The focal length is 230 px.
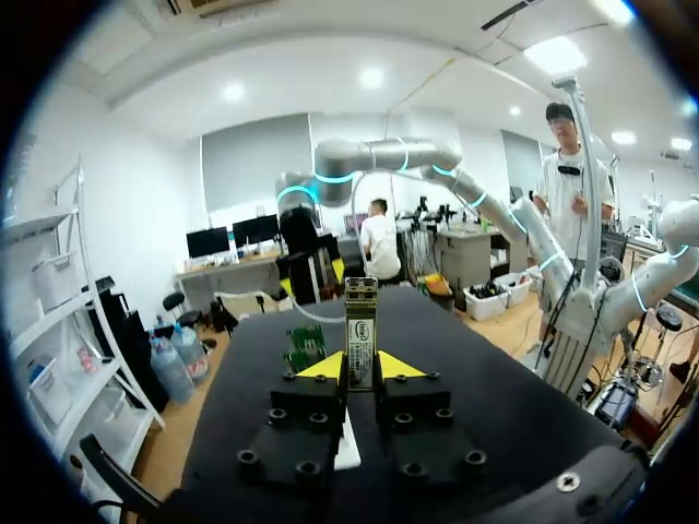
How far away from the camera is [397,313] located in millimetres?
709

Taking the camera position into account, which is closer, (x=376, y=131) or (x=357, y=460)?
(x=357, y=460)

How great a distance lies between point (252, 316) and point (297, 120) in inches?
118.10

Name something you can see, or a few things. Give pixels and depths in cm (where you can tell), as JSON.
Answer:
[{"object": "optical module", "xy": [360, 337], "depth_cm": 10.7}, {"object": "boards", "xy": [306, 346]}]

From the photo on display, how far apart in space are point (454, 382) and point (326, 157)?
1.823ft

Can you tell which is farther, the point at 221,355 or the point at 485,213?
the point at 221,355

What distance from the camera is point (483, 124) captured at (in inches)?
131.43

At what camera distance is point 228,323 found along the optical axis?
1622 mm

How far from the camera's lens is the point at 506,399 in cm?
29.6

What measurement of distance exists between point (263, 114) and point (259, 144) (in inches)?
18.02

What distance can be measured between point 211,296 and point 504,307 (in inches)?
150.65

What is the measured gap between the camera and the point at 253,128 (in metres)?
2.60

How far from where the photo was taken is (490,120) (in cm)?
305.8

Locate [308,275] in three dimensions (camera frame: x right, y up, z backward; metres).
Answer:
(-0.579, -0.096, -2.538)

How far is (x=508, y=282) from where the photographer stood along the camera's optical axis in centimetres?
207.9

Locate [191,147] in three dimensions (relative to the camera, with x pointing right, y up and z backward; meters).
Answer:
(-2.556, 1.811, -2.437)

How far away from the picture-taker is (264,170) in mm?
2799

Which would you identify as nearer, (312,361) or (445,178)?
(312,361)
